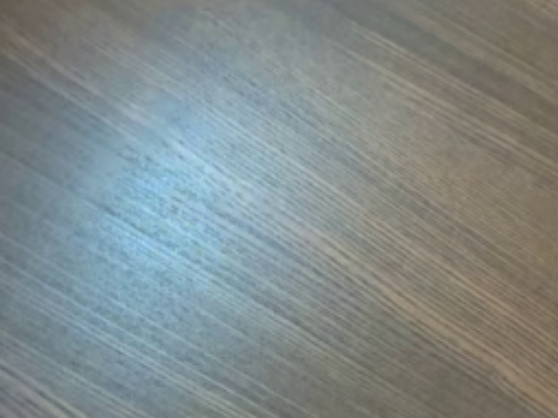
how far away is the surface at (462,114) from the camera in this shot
37.1 centimetres

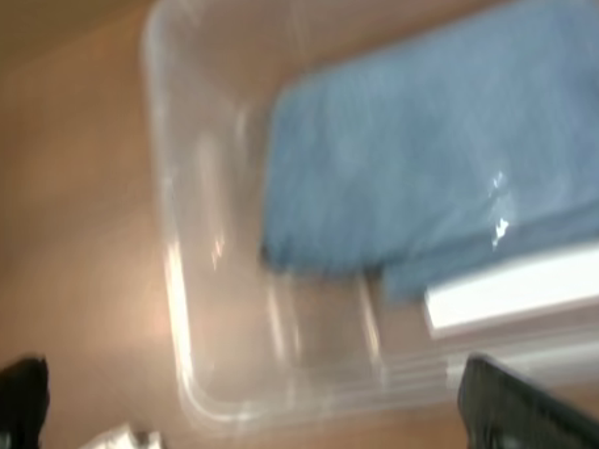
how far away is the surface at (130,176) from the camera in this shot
43.9 centimetres

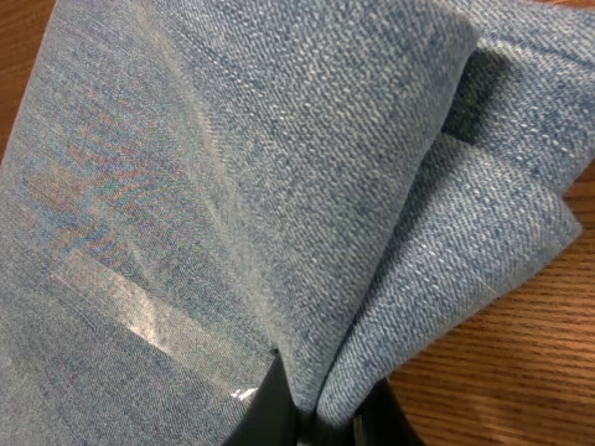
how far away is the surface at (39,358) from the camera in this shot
20.5 centimetres

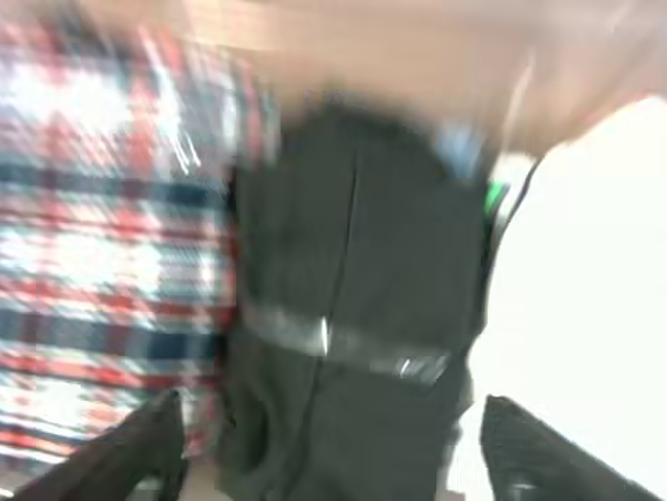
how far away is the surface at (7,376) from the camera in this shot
21.1 centimetres

